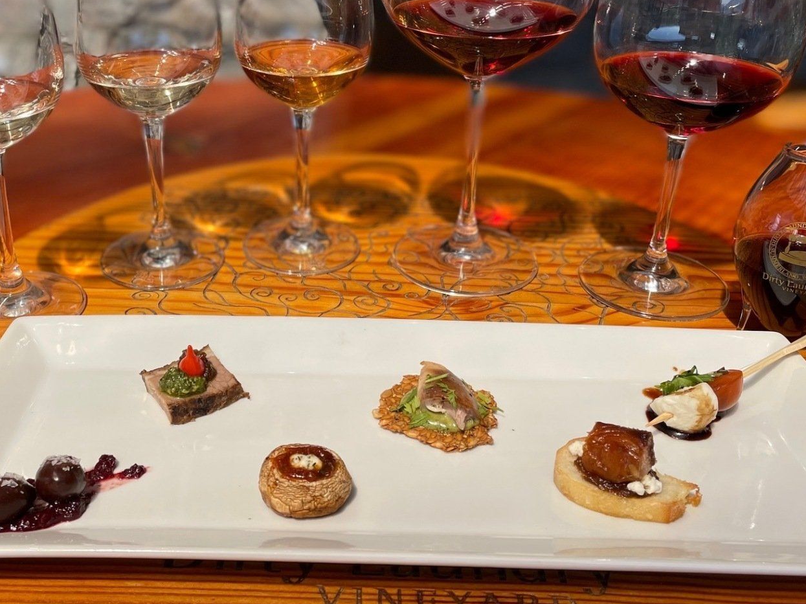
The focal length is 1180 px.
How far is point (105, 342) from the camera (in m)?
0.534
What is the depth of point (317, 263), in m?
0.623
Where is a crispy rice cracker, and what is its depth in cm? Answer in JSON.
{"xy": [428, 433], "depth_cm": 48.8}
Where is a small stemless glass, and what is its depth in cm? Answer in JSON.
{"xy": [804, 238], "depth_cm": 53.8}
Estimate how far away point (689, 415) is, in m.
0.489
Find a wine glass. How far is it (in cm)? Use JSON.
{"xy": [702, 26], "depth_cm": 56.0}
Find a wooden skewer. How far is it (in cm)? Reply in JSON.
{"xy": [766, 361], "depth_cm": 50.8}
